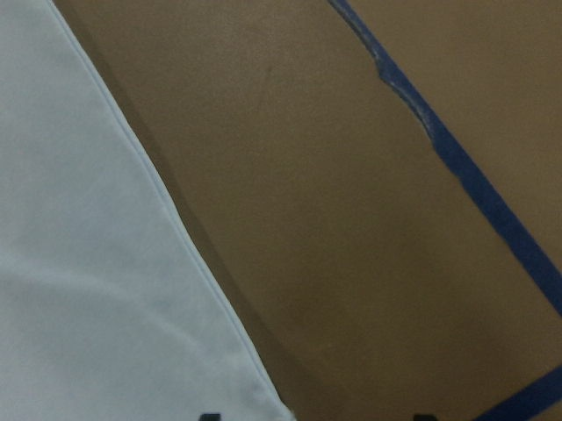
Which of the point at 172,128 and the point at 434,281 is at the front, depth-wise?
The point at 434,281
Can you measure the point at 147,104 to the point at 284,58? Round it.
Approximately 0.07m
Give me the depth of the point at 284,58. Round it.
Approximately 0.20m
